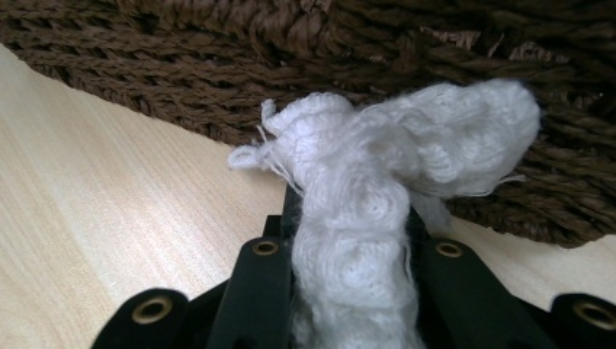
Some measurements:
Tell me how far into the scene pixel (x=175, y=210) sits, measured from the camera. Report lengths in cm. 12.9 cm
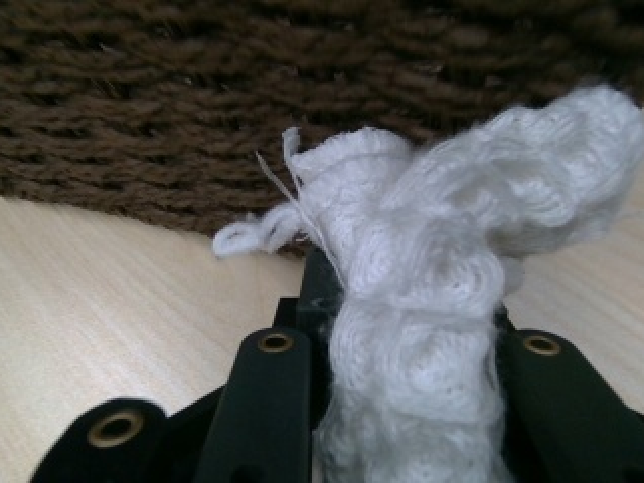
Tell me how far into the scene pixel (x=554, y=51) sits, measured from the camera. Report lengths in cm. 7.0 cm
